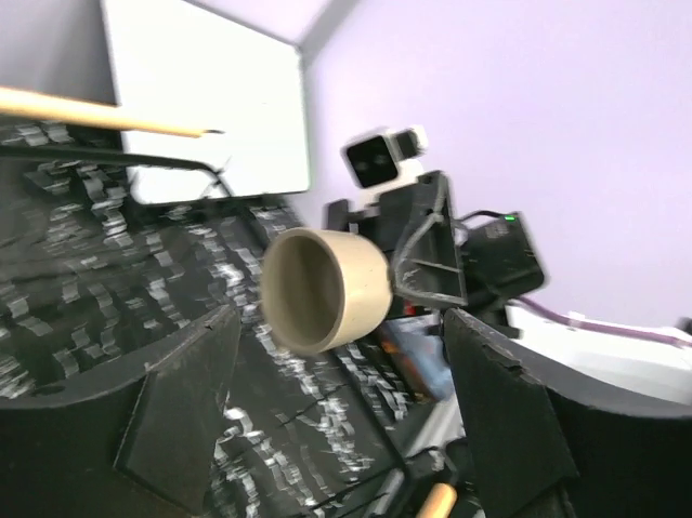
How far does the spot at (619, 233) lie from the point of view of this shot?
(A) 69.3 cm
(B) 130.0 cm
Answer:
(A) 69.3 cm
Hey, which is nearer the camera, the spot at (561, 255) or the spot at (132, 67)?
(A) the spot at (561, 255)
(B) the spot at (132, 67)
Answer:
(B) the spot at (132, 67)
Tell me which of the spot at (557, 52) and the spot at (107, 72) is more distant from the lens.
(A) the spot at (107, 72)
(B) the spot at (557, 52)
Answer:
(B) the spot at (557, 52)
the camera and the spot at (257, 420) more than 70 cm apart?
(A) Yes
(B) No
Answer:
(B) No
